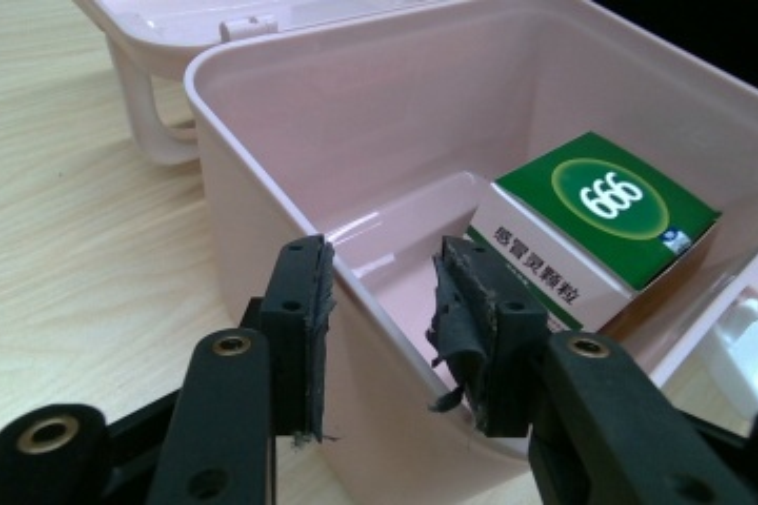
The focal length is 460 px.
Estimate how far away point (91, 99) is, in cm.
32.6
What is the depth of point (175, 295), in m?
0.238
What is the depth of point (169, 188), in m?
0.284
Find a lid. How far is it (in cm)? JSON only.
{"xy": [146, 26], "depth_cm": 17.9}
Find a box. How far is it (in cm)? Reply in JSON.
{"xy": [592, 221], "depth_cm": 19.9}
